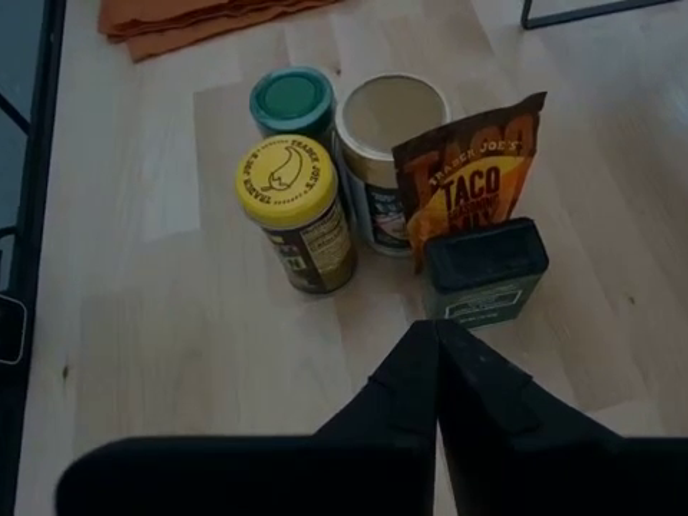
The yellow-lidded jar at (x=290, y=202) appears at a camera distance of 222 millimeters.
The orange taco-mix packet at (x=473, y=165) appears at a camera distance of 234 millimeters.
The green-lidded jar at (x=290, y=103) lies at roughly 249 millimeters from the camera.
The tan-lidded jar at (x=390, y=121) has a depth from the camera of 234 millimeters.
